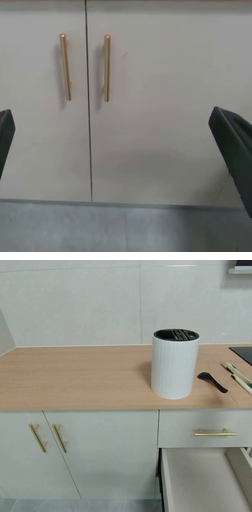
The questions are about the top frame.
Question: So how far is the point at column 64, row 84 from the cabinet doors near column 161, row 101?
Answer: 18.6 centimeters

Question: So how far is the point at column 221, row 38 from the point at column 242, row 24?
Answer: 3.4 centimeters

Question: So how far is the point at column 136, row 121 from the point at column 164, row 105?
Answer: 6.5 centimeters

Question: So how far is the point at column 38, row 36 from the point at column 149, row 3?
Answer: 18.0 centimeters

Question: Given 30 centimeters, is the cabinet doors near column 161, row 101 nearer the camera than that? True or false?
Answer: false

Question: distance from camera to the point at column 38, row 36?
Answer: 42.0 centimeters

